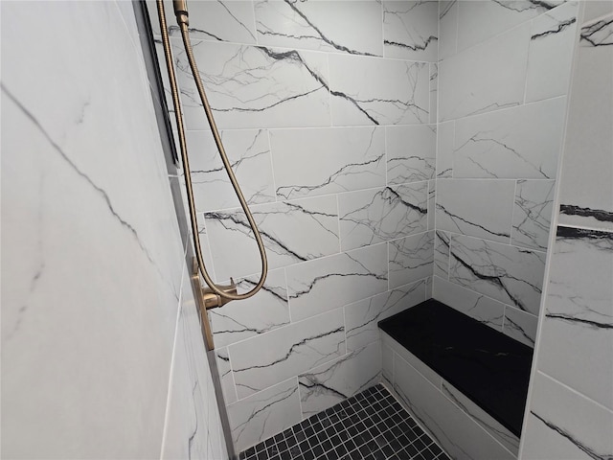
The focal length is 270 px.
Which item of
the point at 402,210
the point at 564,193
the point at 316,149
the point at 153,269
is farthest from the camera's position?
the point at 402,210

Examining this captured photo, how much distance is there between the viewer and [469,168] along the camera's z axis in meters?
1.32

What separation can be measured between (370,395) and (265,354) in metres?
0.74

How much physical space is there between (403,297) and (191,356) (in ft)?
4.40

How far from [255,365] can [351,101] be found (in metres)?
1.27

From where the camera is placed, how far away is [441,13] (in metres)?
1.30

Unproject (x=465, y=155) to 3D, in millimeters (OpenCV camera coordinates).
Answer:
(784, -367, 1328)

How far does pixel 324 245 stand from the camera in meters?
1.27

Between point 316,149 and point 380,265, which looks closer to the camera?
point 316,149

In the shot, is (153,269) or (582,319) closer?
(153,269)

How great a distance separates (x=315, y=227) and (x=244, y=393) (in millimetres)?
827

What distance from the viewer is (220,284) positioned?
1097 millimetres

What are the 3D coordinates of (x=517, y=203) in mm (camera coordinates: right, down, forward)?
(911, -114, 1158)

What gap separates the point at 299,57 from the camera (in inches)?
42.1

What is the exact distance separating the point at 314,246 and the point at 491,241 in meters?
0.85

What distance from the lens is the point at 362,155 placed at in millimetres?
1268

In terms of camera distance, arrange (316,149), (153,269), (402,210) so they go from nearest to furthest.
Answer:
1. (153,269)
2. (316,149)
3. (402,210)

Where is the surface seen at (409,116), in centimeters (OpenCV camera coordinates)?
(51, -57, 134)

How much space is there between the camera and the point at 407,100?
4.32 ft

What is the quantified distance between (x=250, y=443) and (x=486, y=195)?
1643mm

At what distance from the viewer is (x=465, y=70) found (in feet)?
4.11

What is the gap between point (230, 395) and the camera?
1201 millimetres

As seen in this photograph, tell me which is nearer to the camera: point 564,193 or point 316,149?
point 564,193
